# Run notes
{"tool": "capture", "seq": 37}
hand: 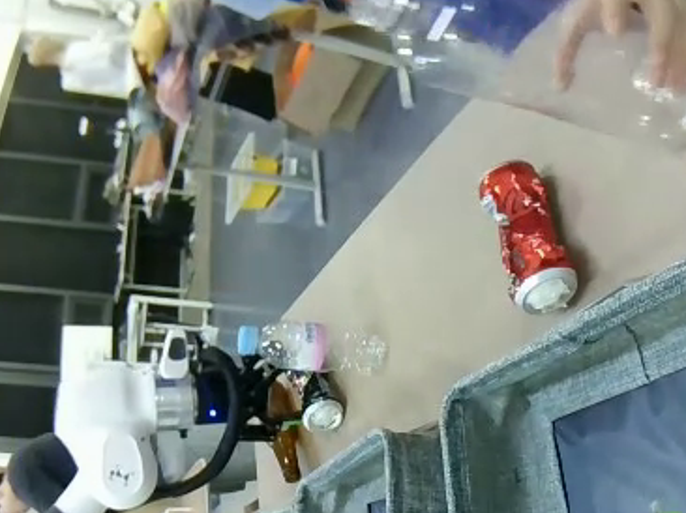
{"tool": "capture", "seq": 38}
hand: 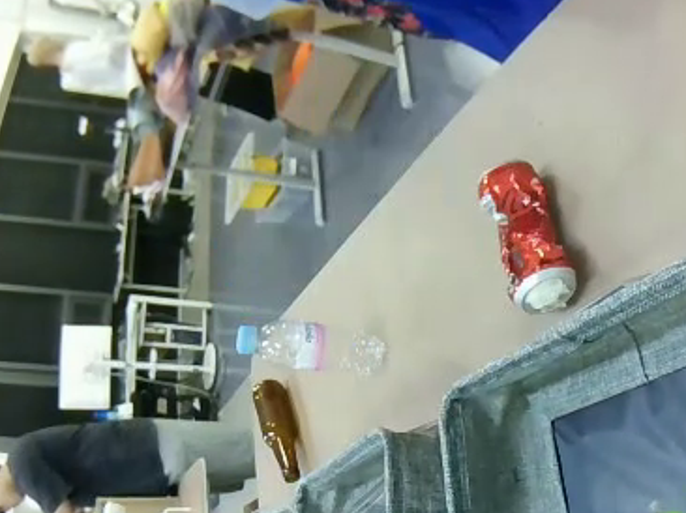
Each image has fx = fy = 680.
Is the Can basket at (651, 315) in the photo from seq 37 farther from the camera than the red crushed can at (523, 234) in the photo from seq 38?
no
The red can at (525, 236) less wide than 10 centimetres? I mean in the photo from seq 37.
yes
